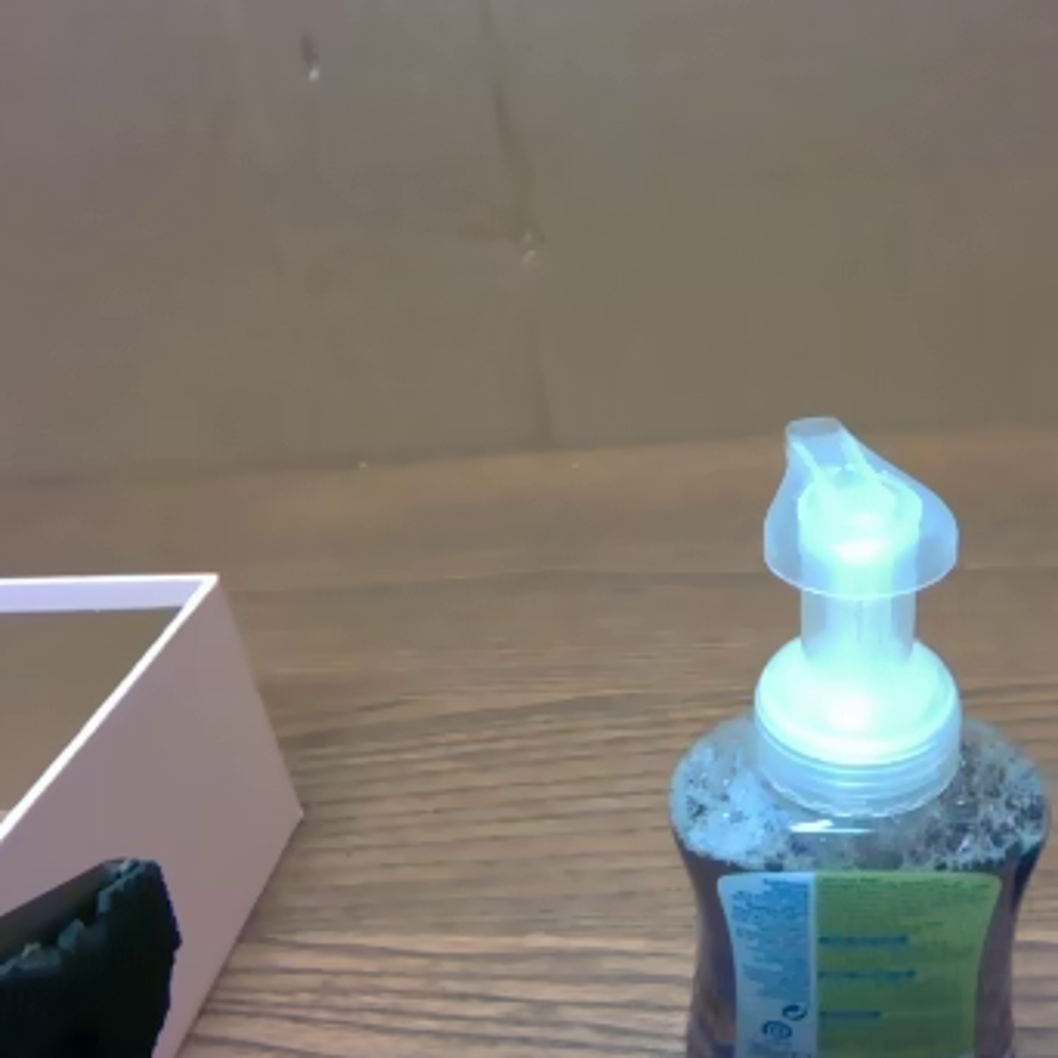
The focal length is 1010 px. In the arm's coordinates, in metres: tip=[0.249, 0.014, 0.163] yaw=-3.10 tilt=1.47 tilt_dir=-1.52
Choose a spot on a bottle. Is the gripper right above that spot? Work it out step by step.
Bottle: at (858, 883)
Where the gripper would land: below the image
Offset right in the image ≈ 0.037 m
Offset up in the image ≈ 0.075 m
Image right, in the arm's axes = (cos(yaw), sin(yaw)) = (cos(-3.10), sin(-3.10)) = (-0.999, -0.042)
Image up, in the arm's axes = (-sin(yaw), cos(yaw)) = (0.042, -0.999)
Move = offset right * image right + offset up * image up = 0.037 * (-0.999, -0.042) + 0.075 * (0.042, -0.999) = (-0.034, -0.076) m
Target = tip + move = (0.249, 0.014) + (-0.034, -0.076) = (0.215, -0.062) m
Distance to move = sqrt((-0.034)^2 + (-0.076)^2) = 0.083 m
Lined up (within 0.02 m)? 0.083 >= 0.02, so no
